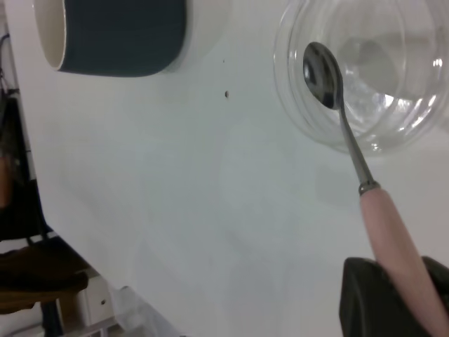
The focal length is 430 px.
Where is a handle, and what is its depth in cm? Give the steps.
Position in the image: (395, 250)
Endpoints: (387, 273), (420, 257)
Span in the image = √((420 − 387)² + (273 − 257)²) = 37 px
Real span ≈ 1.0 cm
Depth = focal length × real span ÷ span in the image = 430 × 1.0 ÷ 37 = 11.6 cm
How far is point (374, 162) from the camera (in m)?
0.209
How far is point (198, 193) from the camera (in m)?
0.352
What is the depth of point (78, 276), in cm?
202.1
